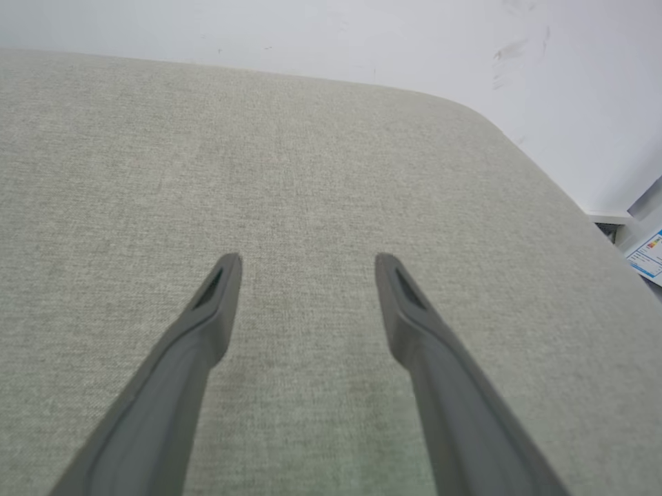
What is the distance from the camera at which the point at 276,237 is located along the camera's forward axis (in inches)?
6.69

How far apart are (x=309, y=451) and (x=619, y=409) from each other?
143mm

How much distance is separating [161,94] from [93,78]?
59mm

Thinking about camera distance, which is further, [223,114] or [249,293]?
[223,114]

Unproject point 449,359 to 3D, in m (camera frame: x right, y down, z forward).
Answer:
(0.024, 0.023, 0.072)

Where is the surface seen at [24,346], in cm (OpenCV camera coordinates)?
(-11.0, 3.5, 11.0)

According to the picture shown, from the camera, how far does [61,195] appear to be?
0.511ft

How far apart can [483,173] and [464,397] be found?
237 mm

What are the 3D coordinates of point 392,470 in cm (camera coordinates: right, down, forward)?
(2.1, 7.7, 11.8)

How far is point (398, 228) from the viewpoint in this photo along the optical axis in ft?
0.647

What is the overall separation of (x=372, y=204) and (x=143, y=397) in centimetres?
16.4

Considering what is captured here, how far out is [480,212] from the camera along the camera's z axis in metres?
0.228

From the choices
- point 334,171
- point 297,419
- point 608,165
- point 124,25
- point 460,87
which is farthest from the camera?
point 608,165

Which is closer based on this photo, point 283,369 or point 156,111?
point 283,369

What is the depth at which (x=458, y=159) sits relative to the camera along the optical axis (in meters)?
0.273

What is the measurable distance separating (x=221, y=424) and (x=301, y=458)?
3.0 centimetres

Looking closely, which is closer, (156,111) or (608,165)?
(156,111)

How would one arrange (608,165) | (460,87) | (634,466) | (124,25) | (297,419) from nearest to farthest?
(297,419) < (634,466) < (124,25) < (460,87) < (608,165)

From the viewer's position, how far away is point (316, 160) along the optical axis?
22.4 centimetres

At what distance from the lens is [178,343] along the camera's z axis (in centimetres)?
7.6

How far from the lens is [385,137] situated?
26.9 centimetres

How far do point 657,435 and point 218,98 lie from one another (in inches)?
12.84

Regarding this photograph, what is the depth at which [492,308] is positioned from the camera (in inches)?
6.88
